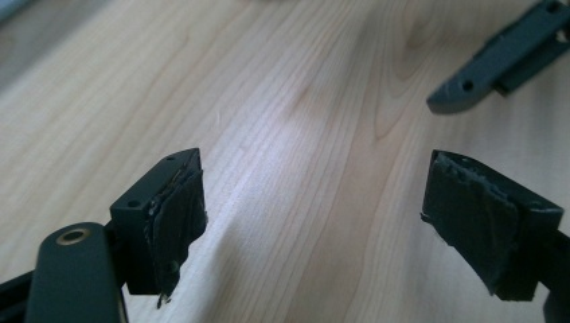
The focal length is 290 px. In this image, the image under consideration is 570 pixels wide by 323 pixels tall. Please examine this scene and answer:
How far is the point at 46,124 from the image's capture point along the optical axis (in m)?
0.15

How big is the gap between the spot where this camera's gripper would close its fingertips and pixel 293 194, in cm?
2.8

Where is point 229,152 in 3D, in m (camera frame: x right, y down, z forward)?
(-0.027, -0.004, 0.147)

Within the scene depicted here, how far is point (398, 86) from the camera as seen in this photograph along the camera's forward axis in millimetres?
172

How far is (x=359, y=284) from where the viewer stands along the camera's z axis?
121mm

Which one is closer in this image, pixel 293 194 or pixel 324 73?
pixel 293 194

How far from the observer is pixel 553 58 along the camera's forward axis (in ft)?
0.32

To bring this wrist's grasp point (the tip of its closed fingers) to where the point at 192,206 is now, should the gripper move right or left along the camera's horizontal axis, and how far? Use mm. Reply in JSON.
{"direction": "left", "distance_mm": 38}

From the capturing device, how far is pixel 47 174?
5.42 inches

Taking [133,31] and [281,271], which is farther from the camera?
[133,31]

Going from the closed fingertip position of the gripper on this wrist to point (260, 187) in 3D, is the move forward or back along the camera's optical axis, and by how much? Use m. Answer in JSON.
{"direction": "forward", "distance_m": 0.027}

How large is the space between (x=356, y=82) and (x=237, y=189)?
9.5 cm

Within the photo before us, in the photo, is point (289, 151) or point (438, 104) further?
point (289, 151)

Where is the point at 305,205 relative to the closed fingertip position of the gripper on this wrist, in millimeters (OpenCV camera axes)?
(0, 14, 24)

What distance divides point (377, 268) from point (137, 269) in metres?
0.10

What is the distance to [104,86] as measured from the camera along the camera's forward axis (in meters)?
0.16

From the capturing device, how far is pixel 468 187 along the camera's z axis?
78 millimetres

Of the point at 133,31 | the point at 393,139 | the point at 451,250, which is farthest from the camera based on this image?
the point at 133,31

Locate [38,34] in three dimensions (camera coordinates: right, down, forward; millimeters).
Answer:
(-153, -79, 180)

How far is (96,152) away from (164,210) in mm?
98

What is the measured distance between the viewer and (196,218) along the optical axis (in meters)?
0.09

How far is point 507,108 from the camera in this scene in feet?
0.55

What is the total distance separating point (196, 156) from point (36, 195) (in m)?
0.10

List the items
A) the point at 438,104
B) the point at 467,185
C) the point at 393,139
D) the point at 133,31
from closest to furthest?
1. the point at 467,185
2. the point at 438,104
3. the point at 393,139
4. the point at 133,31

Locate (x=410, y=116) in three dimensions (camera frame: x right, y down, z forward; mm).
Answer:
(71, -25, 163)

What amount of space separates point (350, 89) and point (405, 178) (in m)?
0.06

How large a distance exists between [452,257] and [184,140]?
0.453ft
